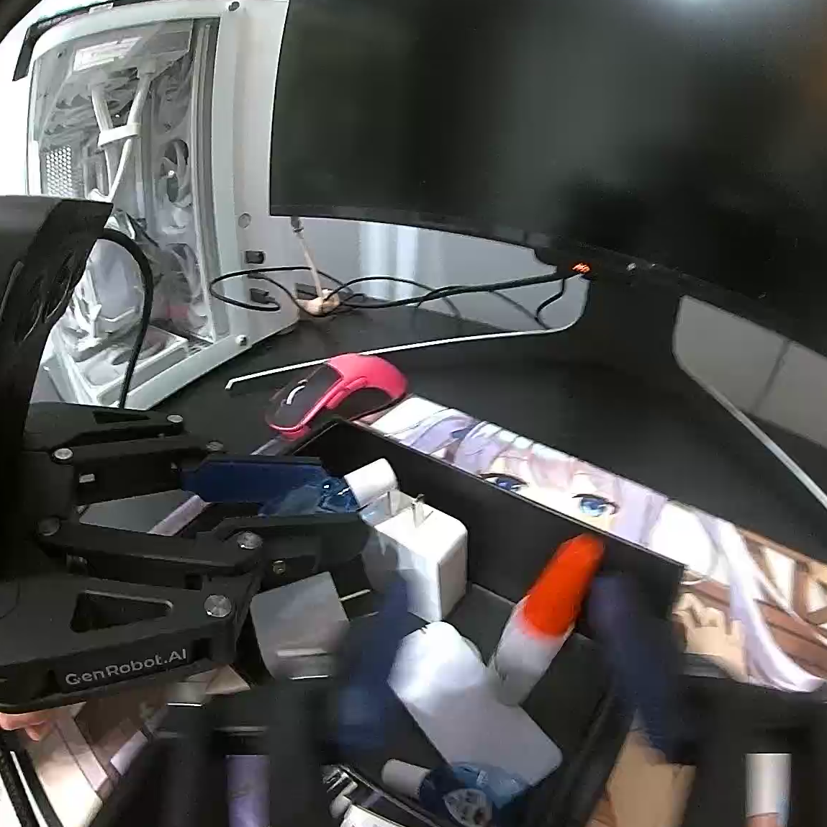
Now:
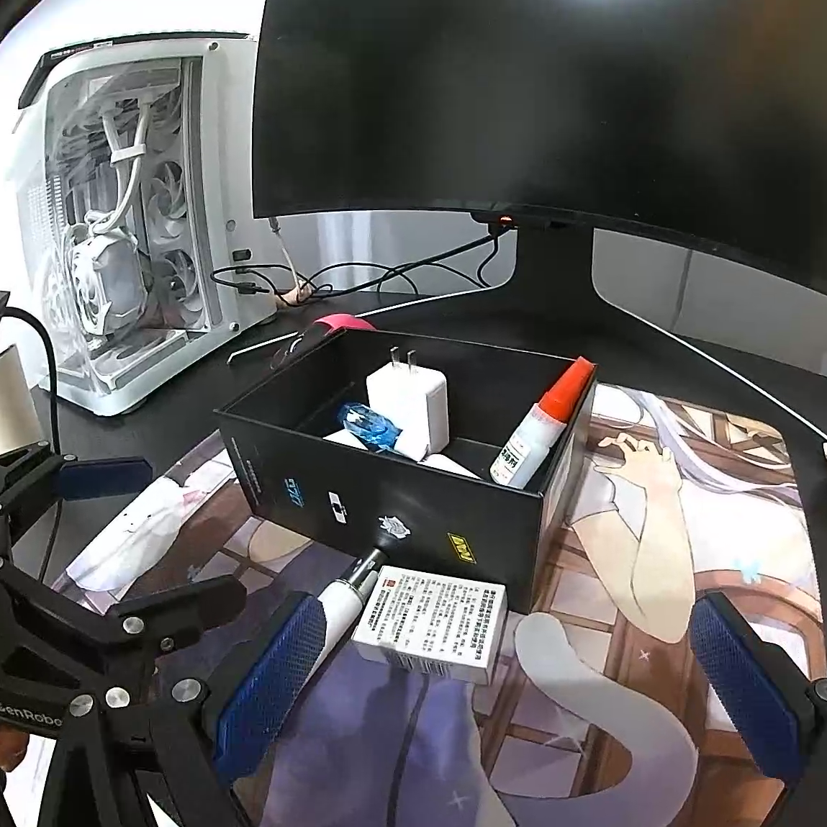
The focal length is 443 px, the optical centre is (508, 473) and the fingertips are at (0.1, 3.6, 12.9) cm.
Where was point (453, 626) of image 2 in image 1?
out of view
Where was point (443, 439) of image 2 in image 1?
[458, 591]
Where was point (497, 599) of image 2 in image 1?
out of view
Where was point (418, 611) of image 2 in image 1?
out of view
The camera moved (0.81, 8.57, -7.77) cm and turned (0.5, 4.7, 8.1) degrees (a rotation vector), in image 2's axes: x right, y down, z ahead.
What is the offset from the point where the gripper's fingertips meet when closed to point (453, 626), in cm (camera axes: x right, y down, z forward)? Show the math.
In image 1: out of view, so can't triangulate
Estimated depth: about 16.7 cm
Right of the camera: about -2.2 cm
Down from the camera: about 6.1 cm
From the fingertips = (right, down, depth) - fingertips = (-2.2, 6.1, 16.7) - (0.1, 3.6, 12.9) = (-2.3, 2.5, 3.8) cm
Would the fingertips close on that exact spot? no
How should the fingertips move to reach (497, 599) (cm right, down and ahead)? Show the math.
In image 1: out of view, so can't triangulate
Estimated depth: about 17.9 cm
Right of the camera = (x - centre x) * depth / focal length = (497 - 508) * 17.9 / 443 = -0.4 cm
Down from the camera = (y - centre y) * depth / focal length = (599 - 473) * 17.9 / 443 = 5.1 cm
From the fingertips = (right, down, depth) - fingertips = (-0.4, 5.1, 17.9) - (0.1, 3.6, 12.9) = (-0.5, 1.5, 5.0) cm
Would the fingertips close on that exact spot? no
